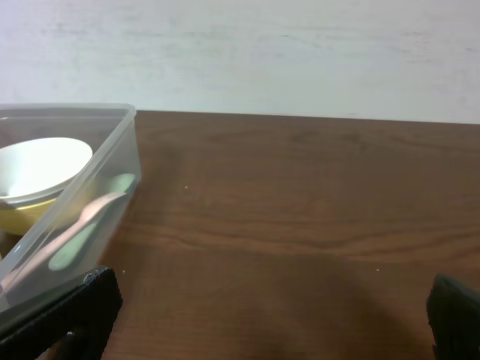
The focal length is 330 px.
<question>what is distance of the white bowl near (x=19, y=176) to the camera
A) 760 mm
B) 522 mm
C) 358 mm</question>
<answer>C) 358 mm</answer>
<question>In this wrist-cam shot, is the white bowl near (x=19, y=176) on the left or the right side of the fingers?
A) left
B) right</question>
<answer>A) left</answer>
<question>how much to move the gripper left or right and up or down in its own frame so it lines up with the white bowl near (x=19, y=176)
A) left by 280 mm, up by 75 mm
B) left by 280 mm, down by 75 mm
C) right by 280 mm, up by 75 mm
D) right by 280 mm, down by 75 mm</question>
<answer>B) left by 280 mm, down by 75 mm</answer>
